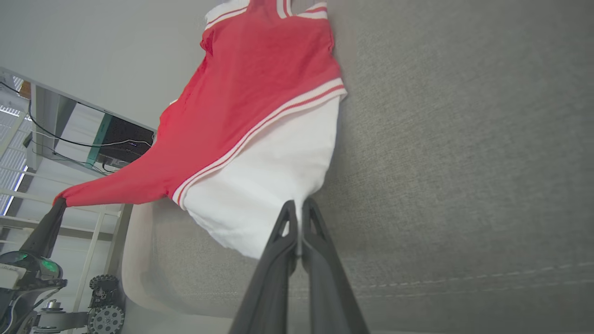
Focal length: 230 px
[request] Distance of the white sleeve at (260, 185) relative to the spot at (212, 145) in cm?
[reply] 7.8 centimeters
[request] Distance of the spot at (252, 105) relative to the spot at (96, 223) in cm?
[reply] 314.1 centimeters
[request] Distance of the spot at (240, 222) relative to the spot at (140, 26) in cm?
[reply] 87.2 centimeters
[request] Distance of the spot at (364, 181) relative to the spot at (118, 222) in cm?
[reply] 314.9 centimeters
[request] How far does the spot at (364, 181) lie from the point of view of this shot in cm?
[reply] 14.1 centimeters
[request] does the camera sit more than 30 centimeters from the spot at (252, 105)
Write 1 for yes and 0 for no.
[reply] 0
